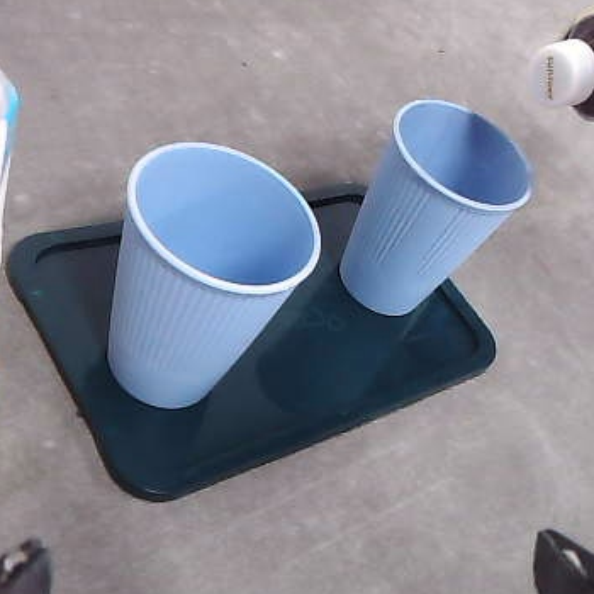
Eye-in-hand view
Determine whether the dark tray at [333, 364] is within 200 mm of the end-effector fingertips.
No
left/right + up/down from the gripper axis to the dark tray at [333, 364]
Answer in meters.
Right 0.021 m and down 0.077 m
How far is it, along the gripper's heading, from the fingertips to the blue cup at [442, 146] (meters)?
Around 0.358 m
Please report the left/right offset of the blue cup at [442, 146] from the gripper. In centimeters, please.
Right 8.4 cm
